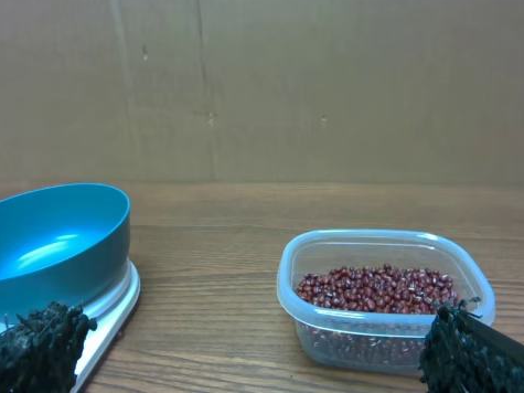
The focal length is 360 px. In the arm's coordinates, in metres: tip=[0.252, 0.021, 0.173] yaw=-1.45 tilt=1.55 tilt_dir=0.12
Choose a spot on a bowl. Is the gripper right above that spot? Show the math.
Bowl: at (33, 253)
Spot straight below the gripper: below the picture
Offset right in the picture ≈ -0.253 m
Offset up in the picture ≈ 0.242 m
Picture right, in the arm's axes = (cos(yaw), sin(yaw)) = (cos(-1.45), sin(-1.45)) = (0.121, -0.993)
Picture up, in the arm's axes = (-sin(yaw), cos(yaw)) = (0.993, 0.121)
Move = offset right × picture right + offset up × picture up = -0.253 × (0.121, -0.993) + 0.242 × (0.993, 0.121) = (0.210, 0.281) m
Goal = tip + move = (0.252, 0.021) + (0.210, 0.281) = (0.462, 0.302) m
Length of the move = √(0.210² + 0.281²) = 0.351 m
Lined up (within 0.02 m)? 0.351 ≥ 0.02, so no
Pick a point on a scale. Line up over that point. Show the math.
Scale: at (111, 306)
Spot straight below the gripper: below the picture
Offset right in the picture ≈ -0.147 m
Offset up in the picture ≈ 0.181 m
Picture right, in the arm's axes = (cos(yaw), sin(yaw)) = (cos(-1.45), sin(-1.45)) = (0.121, -0.993)
Picture up, in the arm's axes = (-sin(yaw), cos(yaw)) = (0.993, 0.121)
Move = offset right × picture right + offset up × picture up = -0.147 × (0.121, -0.993) + 0.181 × (0.993, 0.121) = (0.162, 0.168) m
Goal = tip + move = (0.252, 0.021) + (0.162, 0.168) = (0.414, 0.189) m
Length of the move = √(0.162² + 0.168²) = 0.233 m
Already lined up (within 0.02 m)? 0.233 ≥ 0.02, so no
